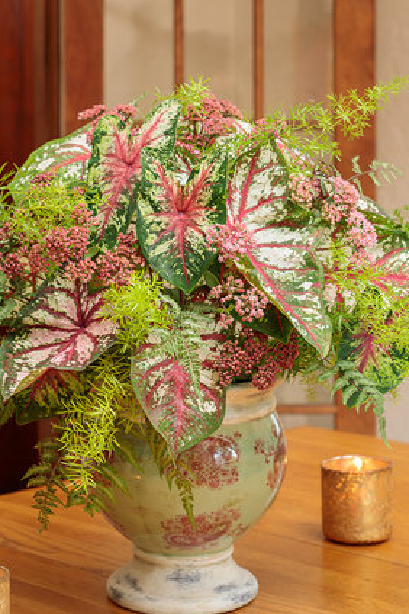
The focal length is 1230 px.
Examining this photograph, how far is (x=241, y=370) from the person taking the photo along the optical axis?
0.96m

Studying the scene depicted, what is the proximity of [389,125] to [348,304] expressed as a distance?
231 cm

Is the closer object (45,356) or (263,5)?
(45,356)

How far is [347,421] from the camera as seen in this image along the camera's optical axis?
9.88ft

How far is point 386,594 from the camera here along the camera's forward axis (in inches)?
43.9

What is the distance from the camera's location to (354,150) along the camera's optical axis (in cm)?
299

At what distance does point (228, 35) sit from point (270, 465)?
208 cm

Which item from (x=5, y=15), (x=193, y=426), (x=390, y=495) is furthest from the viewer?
(x=5, y=15)

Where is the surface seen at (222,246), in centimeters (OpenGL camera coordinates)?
(1, 5, -93)

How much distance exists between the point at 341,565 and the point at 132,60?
198cm

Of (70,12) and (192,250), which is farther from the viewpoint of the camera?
(70,12)

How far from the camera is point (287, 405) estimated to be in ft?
9.77

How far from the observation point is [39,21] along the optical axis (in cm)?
321

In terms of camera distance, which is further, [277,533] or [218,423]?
[277,533]

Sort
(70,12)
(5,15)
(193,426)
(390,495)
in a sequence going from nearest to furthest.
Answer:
(193,426)
(390,495)
(70,12)
(5,15)

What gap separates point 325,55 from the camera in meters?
3.01

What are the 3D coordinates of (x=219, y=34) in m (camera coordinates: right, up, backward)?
(0.04, 0.66, -3.00)

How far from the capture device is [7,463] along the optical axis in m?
3.77

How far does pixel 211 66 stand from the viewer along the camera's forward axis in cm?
302

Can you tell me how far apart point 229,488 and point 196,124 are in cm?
31

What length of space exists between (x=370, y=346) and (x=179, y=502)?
0.67 feet

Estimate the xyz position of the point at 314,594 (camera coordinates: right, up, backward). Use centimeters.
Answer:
(10, -26, -111)

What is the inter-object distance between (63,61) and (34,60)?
0.71 meters
